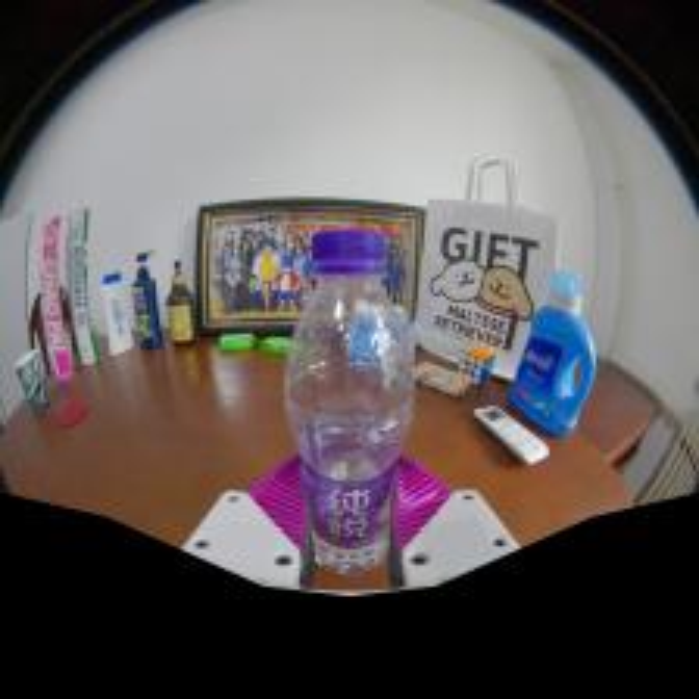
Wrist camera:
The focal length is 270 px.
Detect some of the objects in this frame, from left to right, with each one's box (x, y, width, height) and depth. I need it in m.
- dark blue pump bottle: [131, 250, 31, 100]; 0.488 m
- brown glass bottle: [165, 262, 32, 81]; 0.551 m
- framed group photo: [197, 200, 227, 134]; 0.622 m
- small green box: [218, 334, 38, 19]; 0.565 m
- small green box: [262, 337, 28, 19]; 0.559 m
- white gift bag: [415, 159, 144, 222]; 0.470 m
- rubik's cube: [459, 346, 37, 38]; 0.465 m
- white remote control: [474, 406, 75, 59]; 0.353 m
- blue detergent bottle: [509, 271, 87, 166]; 0.340 m

